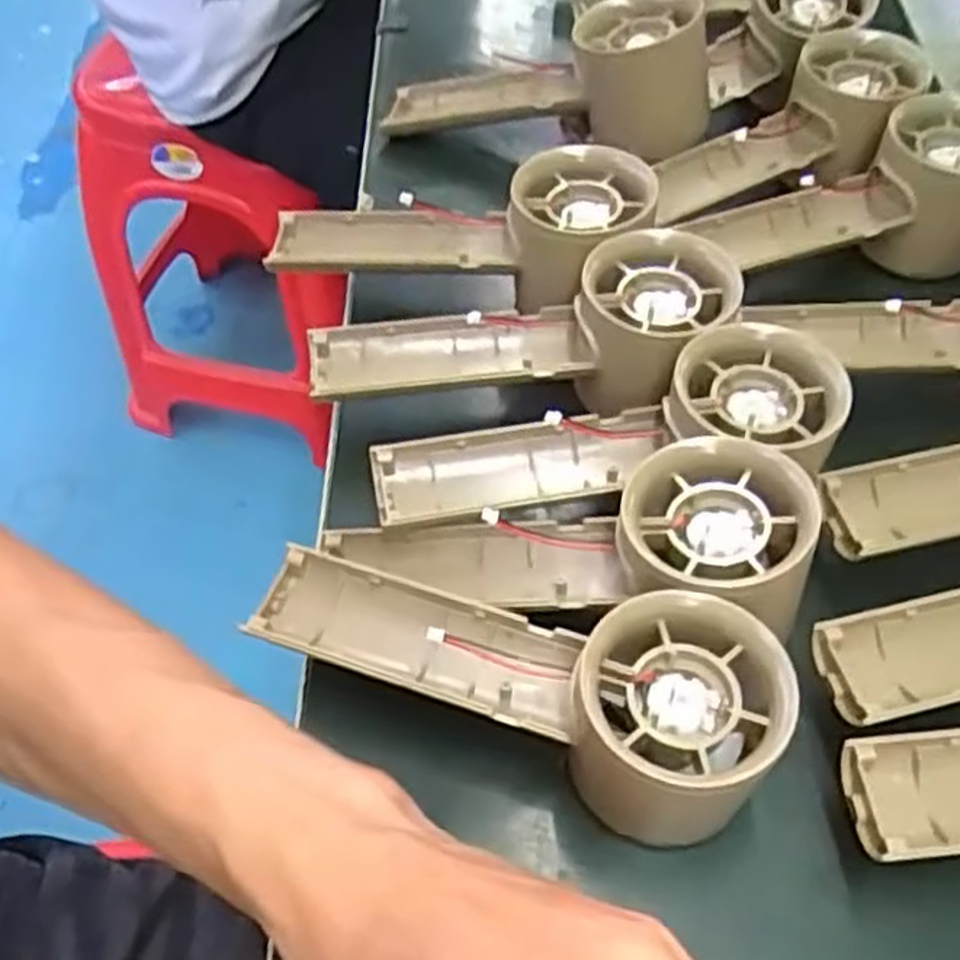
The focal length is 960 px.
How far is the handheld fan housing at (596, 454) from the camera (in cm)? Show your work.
Edge pixels: (368, 454), (852, 387)
Real size ≈ 16.6 cm
Apparent size = √((852 - 368)² + (454 - 387)²) = 489 px
Depth = focal length × real size / apparent size = 960 × 16.6 / 489 = 32.6 cm
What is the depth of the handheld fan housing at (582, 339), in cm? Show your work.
Edge pixels: (315, 397), (732, 261)
Real size ≈ 16.5 cm
Apparent size = √((732 - 315)² + (397 - 261)²) = 439 px
Depth = focal length × real size / apparent size = 960 × 16.5 / 439 = 36.1 cm
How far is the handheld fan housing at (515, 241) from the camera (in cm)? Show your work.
Edge pixels: (273, 270), (656, 176)
Real size ≈ 16.2 cm
Apparent size = √((656 - 273)² + (270 - 176)²) = 394 px
Depth = focal length × real size / apparent size = 960 × 16.2 / 394 = 39.5 cm
